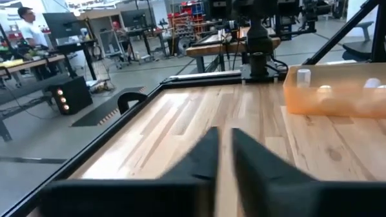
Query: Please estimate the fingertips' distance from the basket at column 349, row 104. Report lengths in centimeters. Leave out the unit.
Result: 42.5
